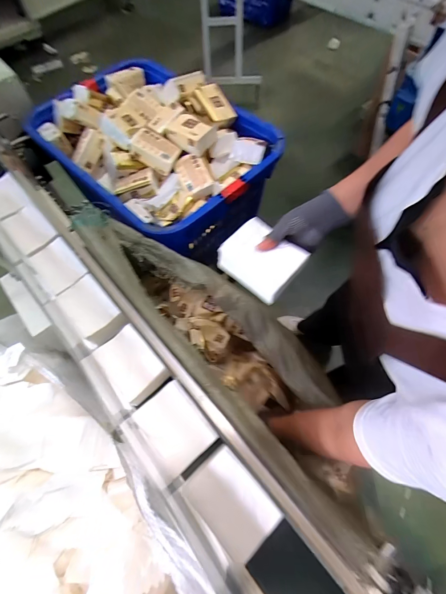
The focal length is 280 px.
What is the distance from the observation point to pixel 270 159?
784 millimetres

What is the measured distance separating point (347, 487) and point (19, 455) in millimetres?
701

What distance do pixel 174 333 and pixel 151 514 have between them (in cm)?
27.6

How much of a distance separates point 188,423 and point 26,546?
0.540 metres

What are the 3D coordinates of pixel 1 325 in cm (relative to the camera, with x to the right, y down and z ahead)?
(-72.1, 9.2, 91.8)

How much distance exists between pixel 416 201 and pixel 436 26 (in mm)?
1271

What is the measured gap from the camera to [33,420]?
0.689 meters

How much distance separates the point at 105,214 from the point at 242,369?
1.536 ft

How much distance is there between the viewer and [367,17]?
1.170 metres

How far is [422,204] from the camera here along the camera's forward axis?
0.816 feet

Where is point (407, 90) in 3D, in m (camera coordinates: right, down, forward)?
(0.666, -0.747, 1.022)

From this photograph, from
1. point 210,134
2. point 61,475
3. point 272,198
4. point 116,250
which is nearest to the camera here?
point 116,250

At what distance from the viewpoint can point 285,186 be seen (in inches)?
83.08

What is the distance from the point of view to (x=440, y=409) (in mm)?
212

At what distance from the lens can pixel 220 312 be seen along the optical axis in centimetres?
66.8

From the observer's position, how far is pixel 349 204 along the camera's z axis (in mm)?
444

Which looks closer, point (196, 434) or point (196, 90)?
point (196, 434)

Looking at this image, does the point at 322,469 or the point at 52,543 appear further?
the point at 52,543

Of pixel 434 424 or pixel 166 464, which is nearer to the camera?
pixel 434 424

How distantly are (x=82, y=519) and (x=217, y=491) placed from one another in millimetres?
499

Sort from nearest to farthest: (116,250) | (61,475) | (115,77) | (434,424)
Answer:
(434,424)
(116,250)
(61,475)
(115,77)

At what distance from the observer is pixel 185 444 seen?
0.443 m

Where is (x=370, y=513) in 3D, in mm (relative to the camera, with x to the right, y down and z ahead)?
(208, 305, 397)
